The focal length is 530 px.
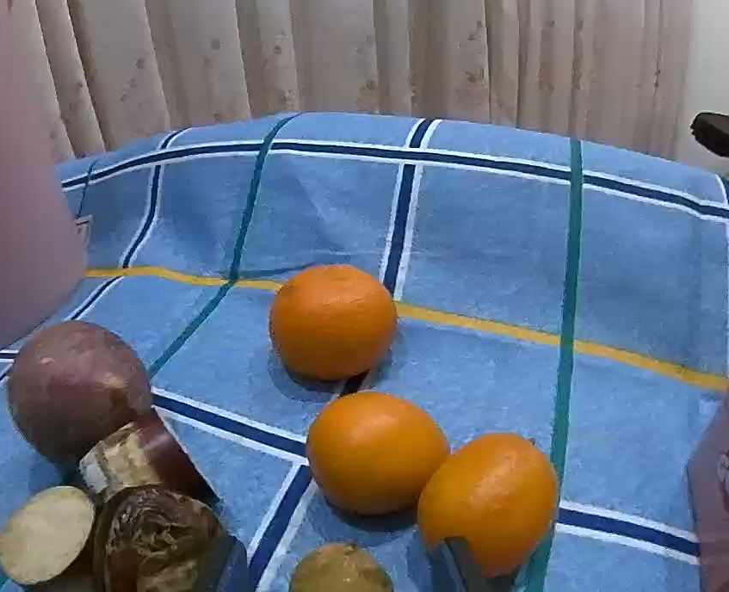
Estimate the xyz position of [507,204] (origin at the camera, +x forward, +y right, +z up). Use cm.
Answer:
(22.9, 6.3, 4.3)

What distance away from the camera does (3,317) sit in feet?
0.754

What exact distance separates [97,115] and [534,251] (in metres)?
0.816

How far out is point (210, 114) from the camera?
0.893 m

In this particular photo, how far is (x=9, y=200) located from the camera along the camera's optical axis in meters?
0.223

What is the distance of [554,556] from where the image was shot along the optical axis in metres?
0.131

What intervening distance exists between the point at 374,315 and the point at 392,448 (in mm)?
63

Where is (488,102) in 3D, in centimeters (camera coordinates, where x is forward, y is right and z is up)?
(121.1, 29.9, 48.2)

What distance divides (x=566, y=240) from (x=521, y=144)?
5.8cm

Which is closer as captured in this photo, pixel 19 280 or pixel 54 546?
pixel 54 546

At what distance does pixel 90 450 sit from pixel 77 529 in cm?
2.6

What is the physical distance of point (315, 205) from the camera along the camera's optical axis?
0.252 m

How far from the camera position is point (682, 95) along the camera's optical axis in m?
1.906

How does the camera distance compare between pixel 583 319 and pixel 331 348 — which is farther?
pixel 583 319

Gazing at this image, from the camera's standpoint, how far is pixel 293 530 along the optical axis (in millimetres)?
143

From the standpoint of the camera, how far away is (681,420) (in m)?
0.171

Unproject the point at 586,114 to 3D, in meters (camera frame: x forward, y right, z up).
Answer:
(1.602, 0.735, 0.643)

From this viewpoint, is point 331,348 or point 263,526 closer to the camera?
point 263,526

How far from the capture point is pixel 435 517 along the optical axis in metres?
0.117

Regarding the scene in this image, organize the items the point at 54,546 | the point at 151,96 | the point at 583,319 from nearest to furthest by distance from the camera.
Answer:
the point at 54,546 → the point at 583,319 → the point at 151,96

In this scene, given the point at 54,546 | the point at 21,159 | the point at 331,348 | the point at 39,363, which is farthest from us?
the point at 21,159

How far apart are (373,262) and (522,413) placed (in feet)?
0.312

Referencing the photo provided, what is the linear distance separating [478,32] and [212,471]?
1.208 meters
